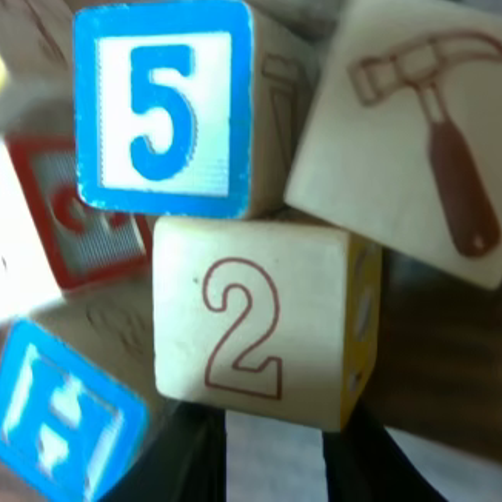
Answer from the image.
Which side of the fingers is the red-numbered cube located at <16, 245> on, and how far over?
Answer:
0.047 meters left
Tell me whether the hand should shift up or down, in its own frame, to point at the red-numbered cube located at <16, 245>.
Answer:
Up
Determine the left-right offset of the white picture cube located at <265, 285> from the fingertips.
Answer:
0.003 meters left
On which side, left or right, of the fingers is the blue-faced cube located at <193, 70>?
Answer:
Left
